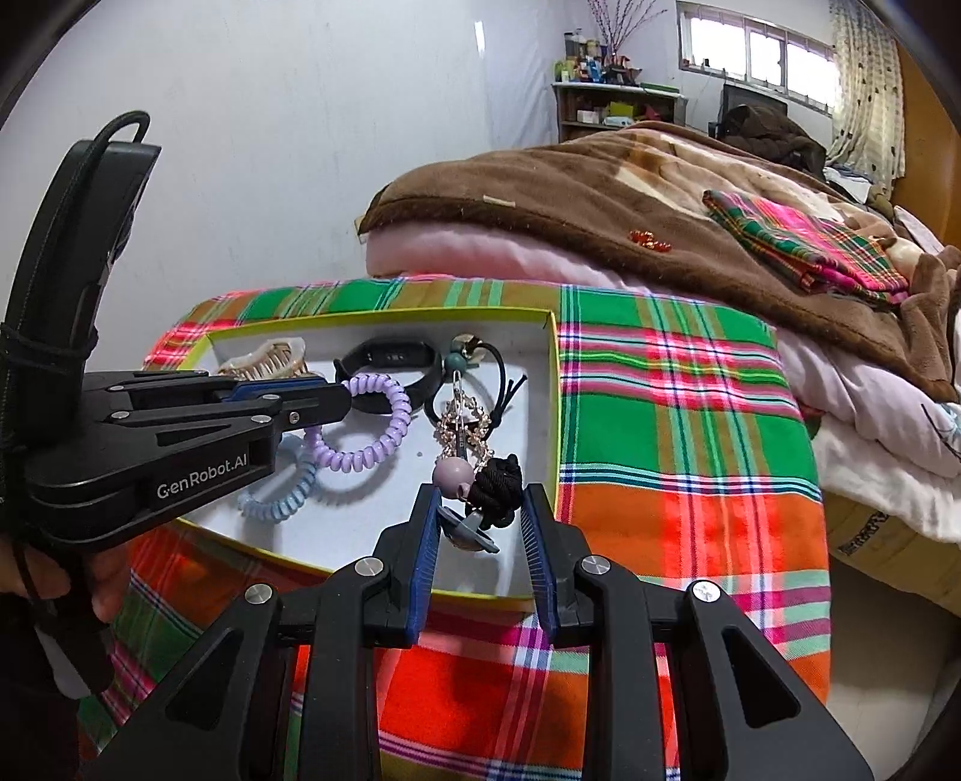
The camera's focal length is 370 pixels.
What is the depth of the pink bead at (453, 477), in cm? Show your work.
Actual span ≈ 1.4 cm
Opposite edges: (433, 472), (471, 483)
Span in pixels = √((471 − 433)² + (483 − 472)²) = 40 px
Depth = focal length × actual span / span in pixels = 370 × 1.4 / 40 = 12.9 cm
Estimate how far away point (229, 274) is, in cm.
77.4
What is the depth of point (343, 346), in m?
0.24
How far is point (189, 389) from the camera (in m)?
0.13
